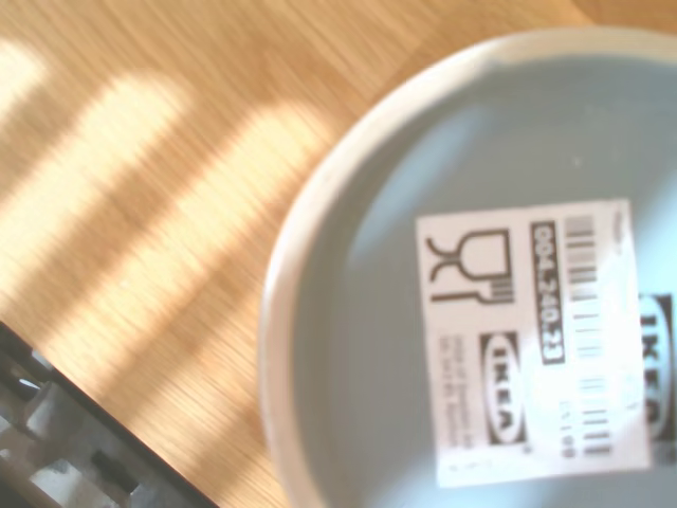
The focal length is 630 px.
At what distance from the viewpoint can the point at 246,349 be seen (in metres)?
0.156

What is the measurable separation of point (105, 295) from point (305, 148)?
2.36 inches

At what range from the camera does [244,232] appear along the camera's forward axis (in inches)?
6.02

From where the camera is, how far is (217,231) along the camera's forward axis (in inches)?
6.02

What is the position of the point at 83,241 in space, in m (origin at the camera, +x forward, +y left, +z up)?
(0.153, 0.063, 0.004)

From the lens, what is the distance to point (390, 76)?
5.88 inches

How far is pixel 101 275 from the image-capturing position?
0.153 meters

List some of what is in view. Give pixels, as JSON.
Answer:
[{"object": "white label", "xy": [538, 343]}]

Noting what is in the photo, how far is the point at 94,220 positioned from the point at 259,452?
6.9 cm

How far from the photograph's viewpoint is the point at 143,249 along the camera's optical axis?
153 mm

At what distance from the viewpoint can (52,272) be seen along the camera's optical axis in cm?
15.3

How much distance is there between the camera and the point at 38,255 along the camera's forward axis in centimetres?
15.3

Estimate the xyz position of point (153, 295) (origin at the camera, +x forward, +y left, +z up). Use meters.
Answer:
(0.154, 0.047, -0.009)
